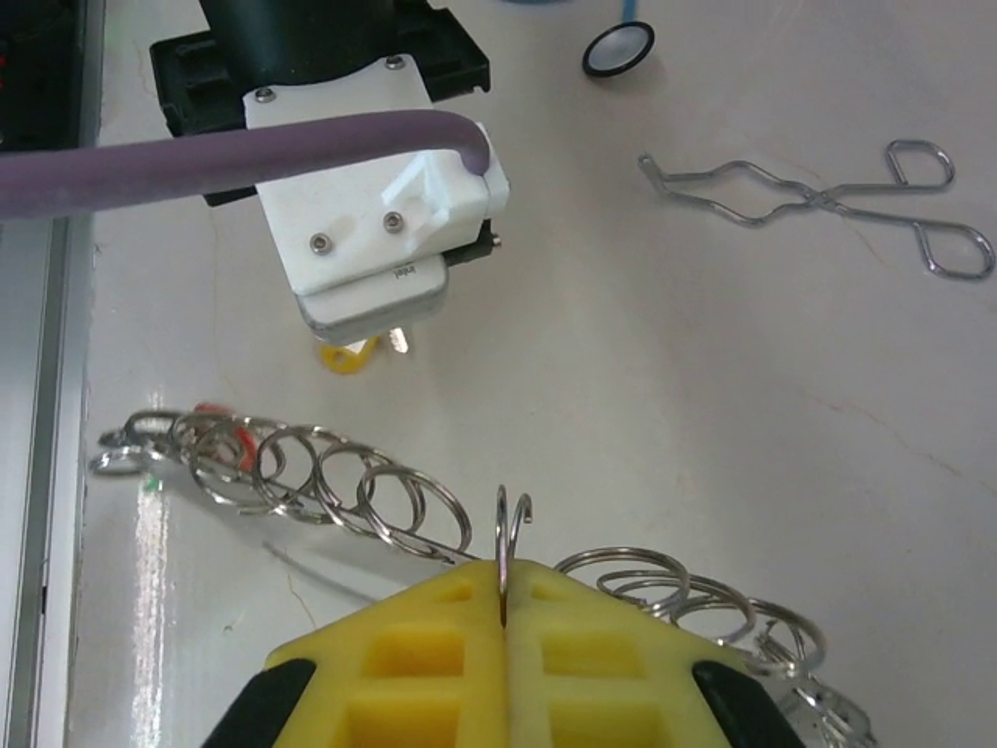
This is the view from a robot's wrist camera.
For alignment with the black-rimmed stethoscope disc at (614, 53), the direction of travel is right.
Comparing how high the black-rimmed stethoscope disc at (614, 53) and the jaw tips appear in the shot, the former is higher.
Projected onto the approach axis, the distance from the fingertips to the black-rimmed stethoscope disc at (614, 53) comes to 36 centimeters.
